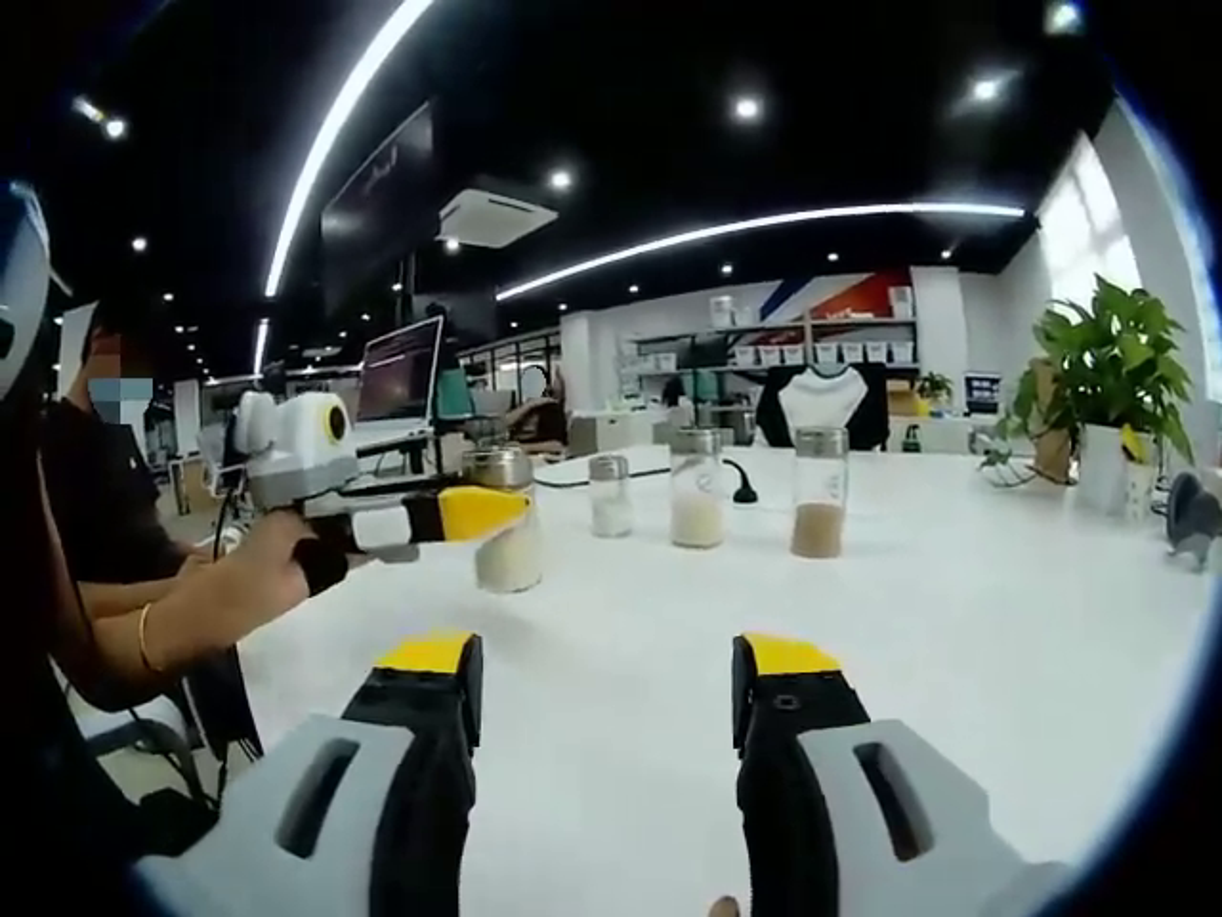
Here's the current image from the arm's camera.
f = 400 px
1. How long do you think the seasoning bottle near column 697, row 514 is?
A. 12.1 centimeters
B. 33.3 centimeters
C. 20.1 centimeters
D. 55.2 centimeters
A. 12.1 centimeters
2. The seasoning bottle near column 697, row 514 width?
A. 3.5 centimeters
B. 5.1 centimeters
B. 5.1 centimeters
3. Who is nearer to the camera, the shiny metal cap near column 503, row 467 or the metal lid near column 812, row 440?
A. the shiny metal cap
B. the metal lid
A. the shiny metal cap
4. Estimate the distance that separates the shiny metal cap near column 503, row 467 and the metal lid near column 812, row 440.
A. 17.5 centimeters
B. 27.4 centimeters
B. 27.4 centimeters
